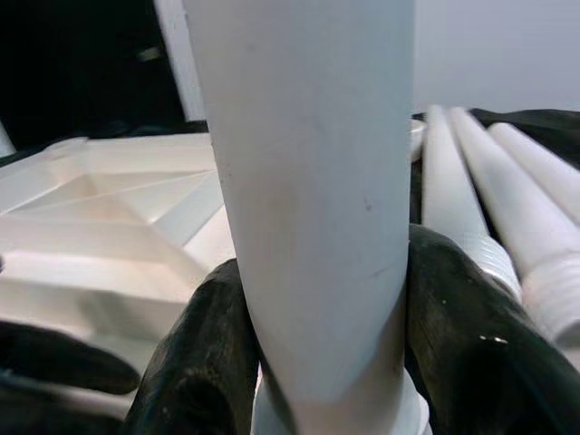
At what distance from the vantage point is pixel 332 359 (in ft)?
0.219

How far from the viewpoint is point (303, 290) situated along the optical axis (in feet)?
0.202

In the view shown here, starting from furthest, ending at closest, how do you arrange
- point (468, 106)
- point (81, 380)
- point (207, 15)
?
point (468, 106) → point (81, 380) → point (207, 15)

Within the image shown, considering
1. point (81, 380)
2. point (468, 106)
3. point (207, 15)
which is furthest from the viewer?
point (468, 106)

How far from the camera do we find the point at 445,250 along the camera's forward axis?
69 millimetres

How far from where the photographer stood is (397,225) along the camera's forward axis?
63 millimetres

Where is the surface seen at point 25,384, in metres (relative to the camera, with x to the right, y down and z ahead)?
(-0.108, 0.070, 0.151)

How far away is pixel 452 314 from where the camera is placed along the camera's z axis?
58mm

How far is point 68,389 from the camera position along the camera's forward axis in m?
0.155

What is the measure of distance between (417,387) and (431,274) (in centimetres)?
2.7

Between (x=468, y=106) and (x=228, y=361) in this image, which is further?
(x=468, y=106)

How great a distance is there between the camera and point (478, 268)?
6.6 cm

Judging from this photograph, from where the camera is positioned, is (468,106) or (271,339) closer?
(271,339)

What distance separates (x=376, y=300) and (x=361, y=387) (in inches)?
0.76

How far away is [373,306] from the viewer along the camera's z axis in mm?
65

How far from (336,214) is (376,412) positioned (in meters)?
0.045

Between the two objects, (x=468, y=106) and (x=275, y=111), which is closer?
(x=275, y=111)

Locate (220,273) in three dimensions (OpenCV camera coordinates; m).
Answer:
(-0.014, 0.012, 0.075)

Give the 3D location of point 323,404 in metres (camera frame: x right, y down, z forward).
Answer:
(0.006, 0.037, 0.072)

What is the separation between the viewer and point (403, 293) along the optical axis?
0.228ft

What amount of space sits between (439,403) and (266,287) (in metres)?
0.034
